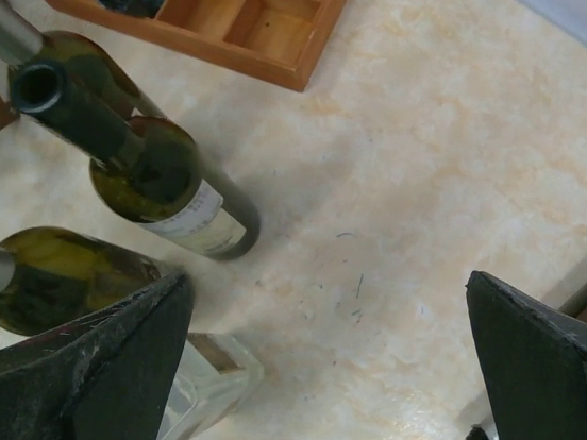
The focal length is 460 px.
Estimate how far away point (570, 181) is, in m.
0.478
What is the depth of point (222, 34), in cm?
49.8
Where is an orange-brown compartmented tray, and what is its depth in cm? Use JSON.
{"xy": [249, 14], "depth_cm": 51.2}
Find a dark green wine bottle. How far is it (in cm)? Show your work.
Location: (161, 184)
Opposite edges: (99, 194), (171, 122)
Span in the image = sqrt((171 - 99)**2 + (194 - 122)**2) = 102 px
Real span ~ 6.5 cm
Depth = focal length * real span / span in the image = 460 * 6.5 / 102 = 29.3 cm
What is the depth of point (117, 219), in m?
0.501
